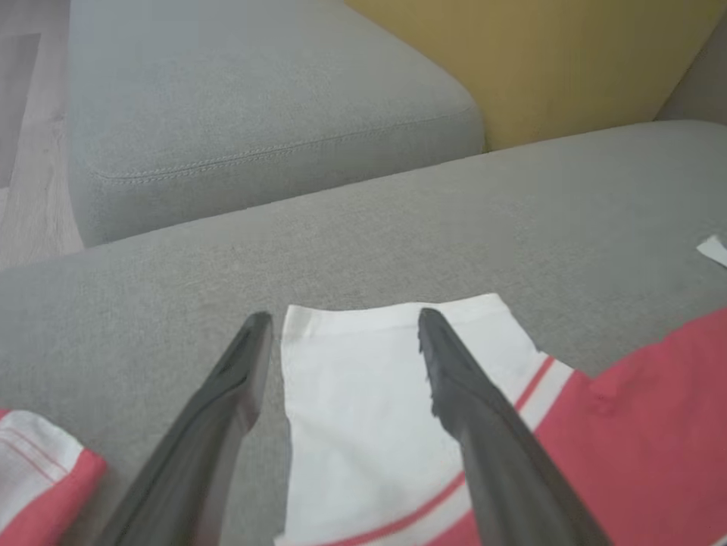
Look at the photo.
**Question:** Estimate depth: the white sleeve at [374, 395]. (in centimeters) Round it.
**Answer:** About 18 cm.

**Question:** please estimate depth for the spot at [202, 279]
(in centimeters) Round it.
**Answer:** Somewhere near 24 cm.

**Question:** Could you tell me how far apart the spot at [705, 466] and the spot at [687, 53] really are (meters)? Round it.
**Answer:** 0.65 m

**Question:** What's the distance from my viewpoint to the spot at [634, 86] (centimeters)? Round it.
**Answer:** Around 55 cm.

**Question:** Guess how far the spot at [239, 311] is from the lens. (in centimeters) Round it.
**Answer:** About 22 cm.

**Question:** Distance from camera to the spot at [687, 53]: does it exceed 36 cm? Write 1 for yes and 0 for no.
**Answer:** 1

